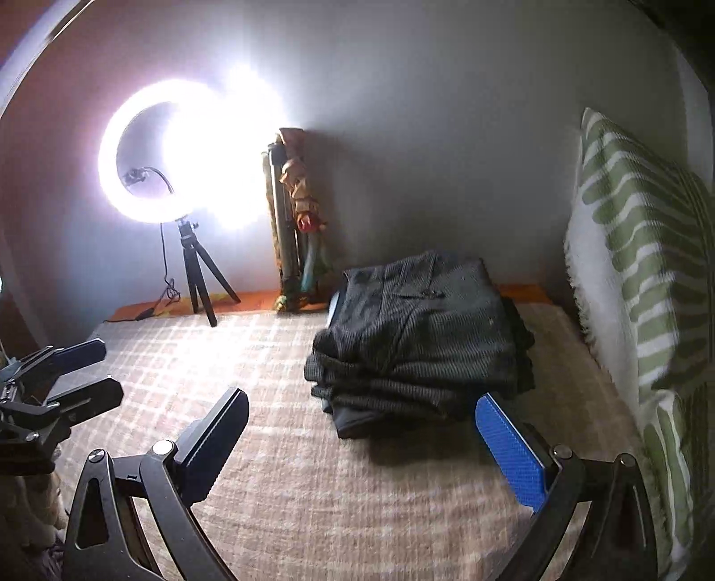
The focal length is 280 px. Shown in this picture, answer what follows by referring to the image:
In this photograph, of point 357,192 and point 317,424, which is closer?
point 317,424

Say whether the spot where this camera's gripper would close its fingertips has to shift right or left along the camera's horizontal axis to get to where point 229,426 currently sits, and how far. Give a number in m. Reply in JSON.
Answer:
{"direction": "left", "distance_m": 0.050}

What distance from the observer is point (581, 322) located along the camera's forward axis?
0.383m

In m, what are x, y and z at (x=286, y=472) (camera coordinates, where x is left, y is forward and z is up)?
(0.080, 0.254, -0.177)

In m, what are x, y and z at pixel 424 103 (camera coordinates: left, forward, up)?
(-0.104, 0.350, 0.337)

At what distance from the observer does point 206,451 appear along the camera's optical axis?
2.77 inches

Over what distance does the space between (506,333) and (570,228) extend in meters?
0.336

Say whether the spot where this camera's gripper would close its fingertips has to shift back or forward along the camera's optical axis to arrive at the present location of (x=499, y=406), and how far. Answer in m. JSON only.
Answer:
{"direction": "back", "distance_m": 0.039}

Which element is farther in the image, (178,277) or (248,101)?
(178,277)

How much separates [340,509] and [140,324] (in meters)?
0.606

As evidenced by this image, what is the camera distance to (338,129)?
384 millimetres

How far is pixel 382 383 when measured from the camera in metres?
0.259

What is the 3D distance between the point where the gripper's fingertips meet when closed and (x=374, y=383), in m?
0.138

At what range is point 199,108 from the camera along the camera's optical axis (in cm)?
33.1

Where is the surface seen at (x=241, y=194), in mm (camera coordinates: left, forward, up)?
(220, 447, 214)

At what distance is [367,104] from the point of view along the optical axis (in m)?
0.358

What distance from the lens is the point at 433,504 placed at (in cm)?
21.5

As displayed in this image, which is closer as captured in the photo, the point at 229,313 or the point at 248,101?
the point at 248,101

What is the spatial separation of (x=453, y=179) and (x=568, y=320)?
1.116 feet

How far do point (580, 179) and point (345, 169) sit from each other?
1.457 ft

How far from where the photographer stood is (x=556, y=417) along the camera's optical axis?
0.270m

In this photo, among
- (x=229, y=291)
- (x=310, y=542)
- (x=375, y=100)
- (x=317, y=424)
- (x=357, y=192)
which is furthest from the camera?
(x=229, y=291)

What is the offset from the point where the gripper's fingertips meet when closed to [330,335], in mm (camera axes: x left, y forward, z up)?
(31, 146, 10)

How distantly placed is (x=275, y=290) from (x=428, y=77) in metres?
0.510

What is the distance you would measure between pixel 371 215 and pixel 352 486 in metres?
0.422

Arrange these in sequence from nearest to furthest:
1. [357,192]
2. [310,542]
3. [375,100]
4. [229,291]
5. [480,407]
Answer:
[480,407] → [310,542] → [375,100] → [357,192] → [229,291]

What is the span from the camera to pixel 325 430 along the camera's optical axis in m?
0.300
